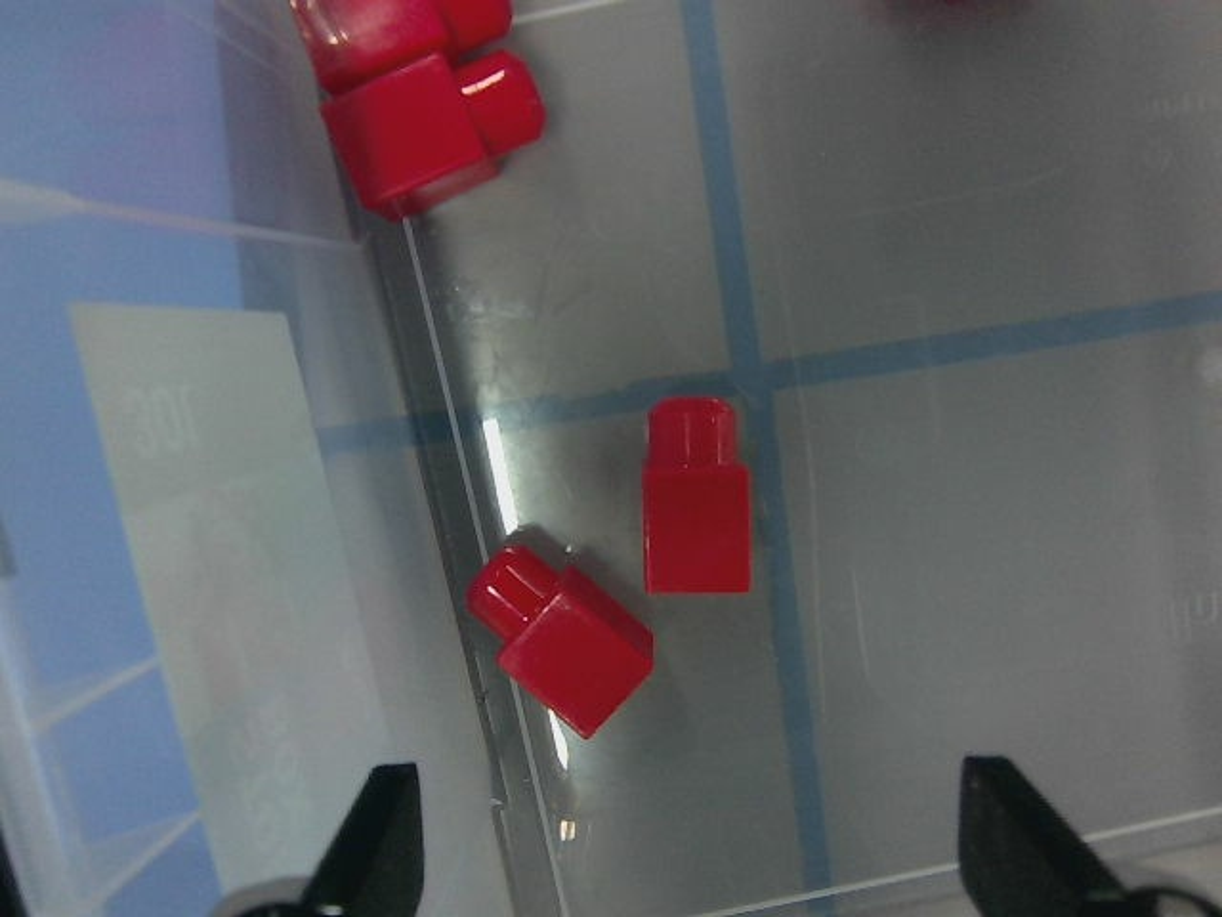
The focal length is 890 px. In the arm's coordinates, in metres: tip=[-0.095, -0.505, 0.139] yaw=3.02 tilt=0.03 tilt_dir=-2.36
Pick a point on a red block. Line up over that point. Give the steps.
Red block: at (575, 648)
Going straight down, the gripper lands at: (648, 599)
Offset right in the image ≈ -0.022 m
Offset up in the image ≈ -0.006 m
Image right, in the arm's axes = (cos(yaw), sin(yaw)) = (cos(3.02), sin(3.02)) = (-0.993, 0.121)
Image up, in the arm's axes = (-sin(yaw), cos(yaw)) = (-0.121, -0.993)
Move = offset right · image right + offset up · image up = -0.022 · (-0.993, 0.121) + (-0.006) · (-0.121, -0.993) = (0.023, 0.003) m
Goal = tip + move = (-0.095, -0.505) + (0.023, 0.003) = (-0.072, -0.502) m
Length of the move = √(0.023² + 0.003²) = 0.023 m
Already lined up (within 0.02 m)? 0.023 ≥ 0.02, so no
